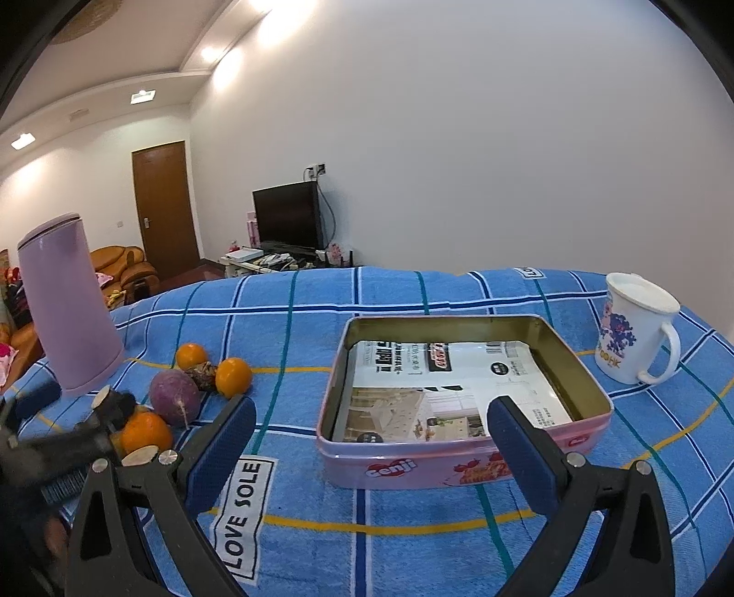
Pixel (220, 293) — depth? 343 mm
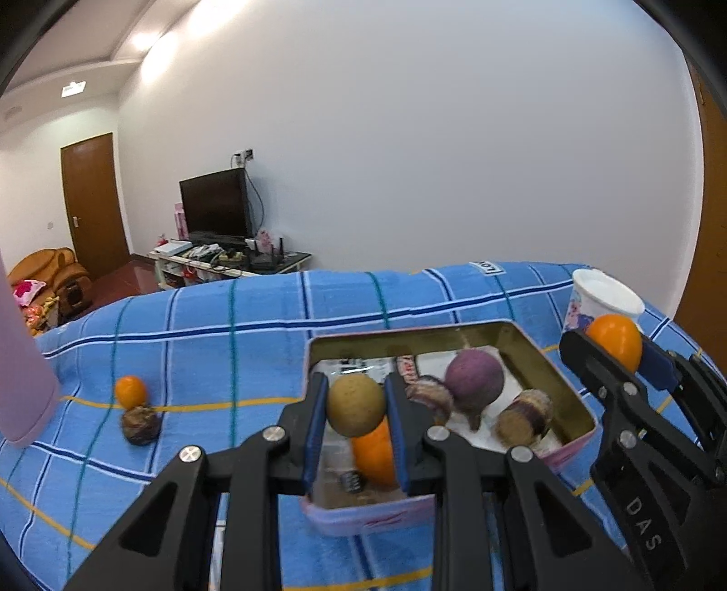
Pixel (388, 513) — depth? 111 mm
